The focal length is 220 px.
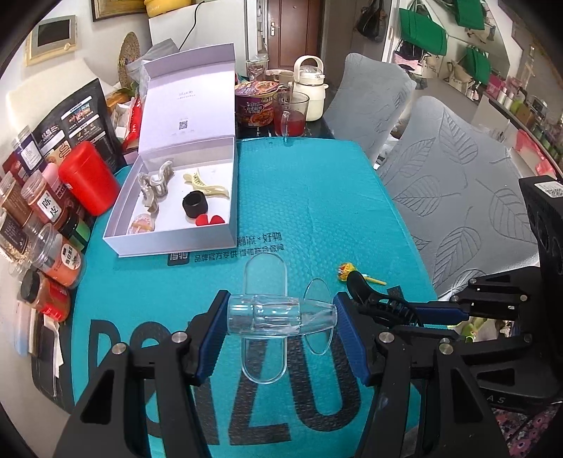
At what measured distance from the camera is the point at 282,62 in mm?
2883

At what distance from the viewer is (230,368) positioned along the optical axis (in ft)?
0.755

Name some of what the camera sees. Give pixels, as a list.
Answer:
- clear clip (267, 315)

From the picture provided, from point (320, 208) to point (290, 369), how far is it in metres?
0.260

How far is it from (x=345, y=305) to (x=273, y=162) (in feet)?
1.260

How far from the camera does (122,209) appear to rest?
0.325m

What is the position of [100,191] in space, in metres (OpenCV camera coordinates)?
(-0.384, -0.100, 0.333)

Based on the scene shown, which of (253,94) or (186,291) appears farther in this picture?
(253,94)

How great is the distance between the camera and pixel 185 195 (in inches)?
15.05

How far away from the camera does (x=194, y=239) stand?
11.68 inches

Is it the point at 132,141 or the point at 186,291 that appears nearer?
the point at 186,291

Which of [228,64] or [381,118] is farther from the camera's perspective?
[381,118]

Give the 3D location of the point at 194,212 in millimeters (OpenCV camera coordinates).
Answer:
(-144, -42, 341)

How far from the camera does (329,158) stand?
0.440m

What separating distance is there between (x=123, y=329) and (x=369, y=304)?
33.2 cm

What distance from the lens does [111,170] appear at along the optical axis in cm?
40.2

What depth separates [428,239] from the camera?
0.401m

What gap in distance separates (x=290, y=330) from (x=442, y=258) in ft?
1.415
